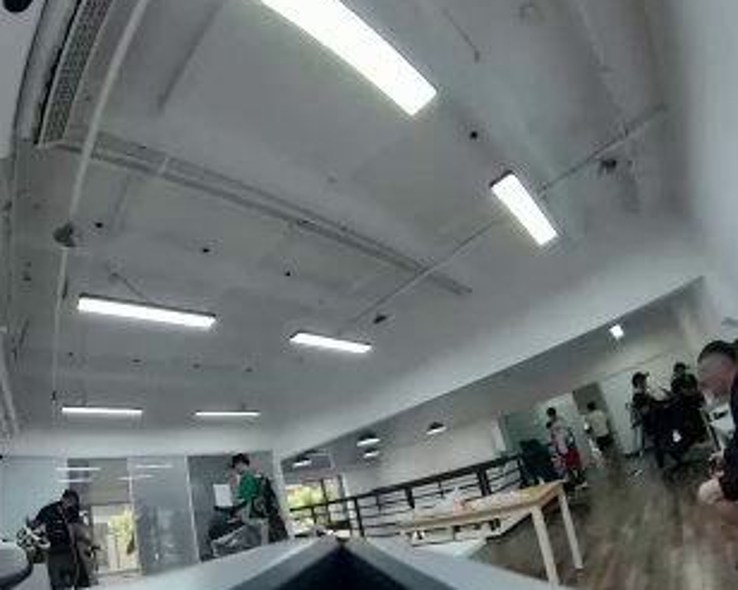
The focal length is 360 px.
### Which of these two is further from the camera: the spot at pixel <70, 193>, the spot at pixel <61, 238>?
the spot at pixel <70, 193>

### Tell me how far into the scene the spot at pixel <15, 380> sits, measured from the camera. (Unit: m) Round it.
approx. 4.1 metres

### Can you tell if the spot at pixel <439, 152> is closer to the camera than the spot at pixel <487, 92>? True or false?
false

